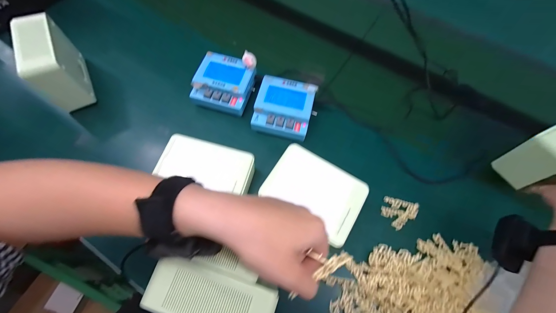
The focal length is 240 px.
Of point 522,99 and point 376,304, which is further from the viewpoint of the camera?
point 522,99

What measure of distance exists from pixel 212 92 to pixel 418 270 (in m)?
0.441

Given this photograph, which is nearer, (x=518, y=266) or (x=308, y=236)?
(x=308, y=236)

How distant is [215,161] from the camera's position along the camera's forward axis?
14.29 inches

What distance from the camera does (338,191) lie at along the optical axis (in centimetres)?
35.4

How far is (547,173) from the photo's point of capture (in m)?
0.329

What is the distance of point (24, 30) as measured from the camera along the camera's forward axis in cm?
38.7

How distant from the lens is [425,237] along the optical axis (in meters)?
0.376

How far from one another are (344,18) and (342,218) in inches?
35.27

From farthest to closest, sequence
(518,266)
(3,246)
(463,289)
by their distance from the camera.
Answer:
(463,289) → (518,266) → (3,246)

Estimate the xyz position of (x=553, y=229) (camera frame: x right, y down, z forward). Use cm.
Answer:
(32.2, 8.5, 27.4)

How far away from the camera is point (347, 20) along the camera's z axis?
3.075ft

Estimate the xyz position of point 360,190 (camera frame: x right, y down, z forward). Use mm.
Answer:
(122, 50, 349)

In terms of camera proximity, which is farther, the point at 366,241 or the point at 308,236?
the point at 366,241

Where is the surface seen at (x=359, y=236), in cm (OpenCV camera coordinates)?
(12.9, 12.6, 37.2)

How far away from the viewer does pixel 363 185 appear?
0.351 metres

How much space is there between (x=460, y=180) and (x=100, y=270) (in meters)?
0.950

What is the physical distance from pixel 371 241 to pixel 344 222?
7.4 centimetres

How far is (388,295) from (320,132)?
27.4 centimetres

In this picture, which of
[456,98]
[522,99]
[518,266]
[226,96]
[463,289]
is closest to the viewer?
[518,266]

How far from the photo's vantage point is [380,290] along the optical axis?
330 mm

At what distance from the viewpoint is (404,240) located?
370 mm

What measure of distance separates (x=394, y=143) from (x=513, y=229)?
0.649ft
